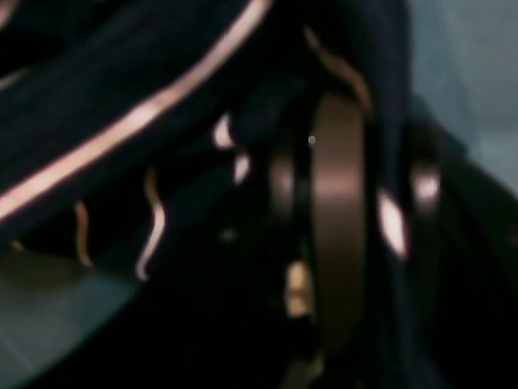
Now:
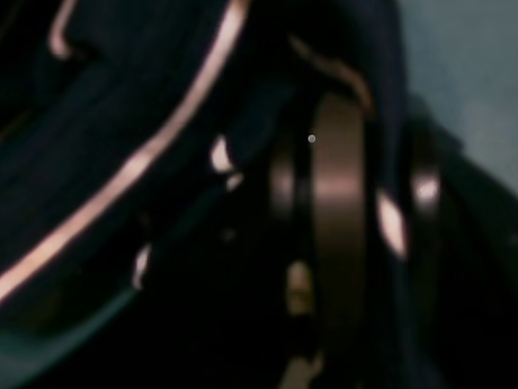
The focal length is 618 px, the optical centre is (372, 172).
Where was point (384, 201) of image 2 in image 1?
moved
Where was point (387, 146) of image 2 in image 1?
on the gripper
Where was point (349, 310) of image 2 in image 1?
on the gripper
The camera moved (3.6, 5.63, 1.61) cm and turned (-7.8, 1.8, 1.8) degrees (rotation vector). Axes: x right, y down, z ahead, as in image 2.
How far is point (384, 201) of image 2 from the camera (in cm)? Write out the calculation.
In image 1: it moved, so can't triangulate
Estimated depth ≈ 9.3 cm
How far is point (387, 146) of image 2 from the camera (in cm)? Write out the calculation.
In image 1: it moves with the camera, so can't triangulate
Estimated depth ≈ 9.5 cm
